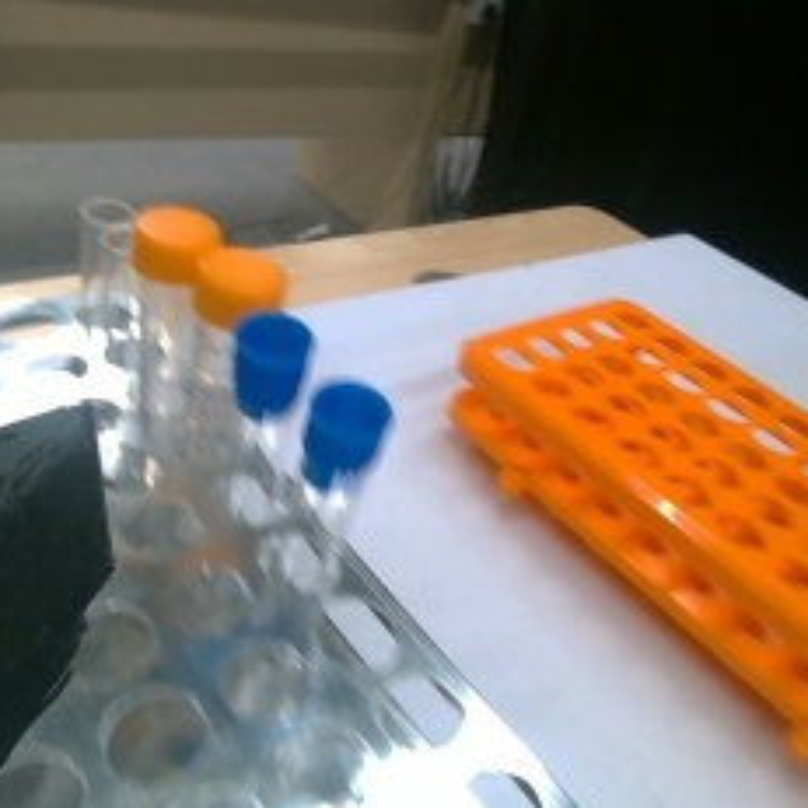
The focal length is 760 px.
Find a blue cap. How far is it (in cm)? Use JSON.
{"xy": [274, 341], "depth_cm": 15.2}
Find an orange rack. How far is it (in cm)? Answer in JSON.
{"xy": [655, 445], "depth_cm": 29.4}
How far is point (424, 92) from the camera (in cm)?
177.2
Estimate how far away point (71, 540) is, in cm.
8.0
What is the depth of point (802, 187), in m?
1.134
